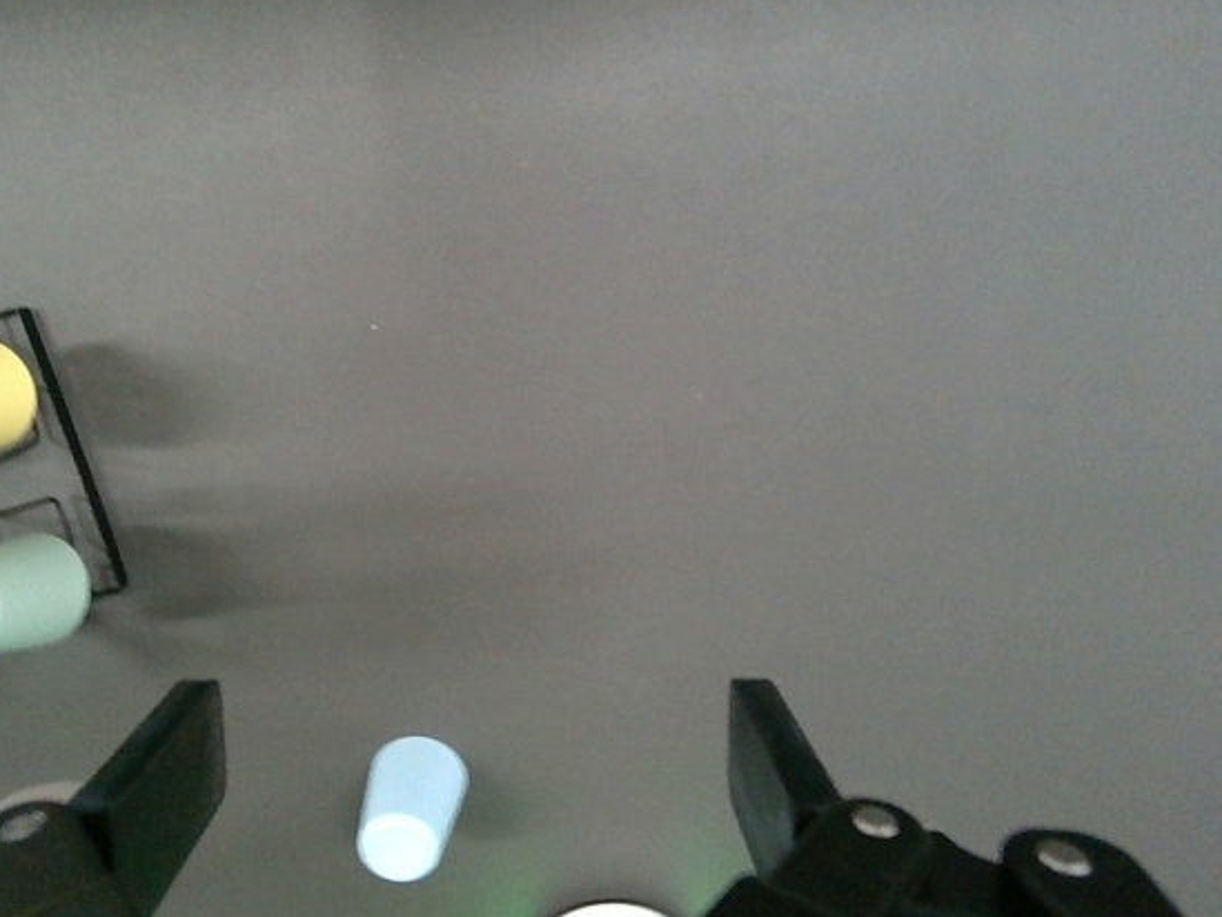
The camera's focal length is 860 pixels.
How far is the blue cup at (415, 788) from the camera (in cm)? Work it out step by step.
Physical span ≈ 10.6 cm
Endpoints: (384, 880), (432, 739)
Apparent span = √((432 - 384)² + (880 - 739)²) = 149 px
Depth = focal length · physical span / apparent span = 860 · 10.6 / 149 = 61.2 cm
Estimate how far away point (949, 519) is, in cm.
62.4
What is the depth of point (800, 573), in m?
0.638
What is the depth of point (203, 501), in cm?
65.0
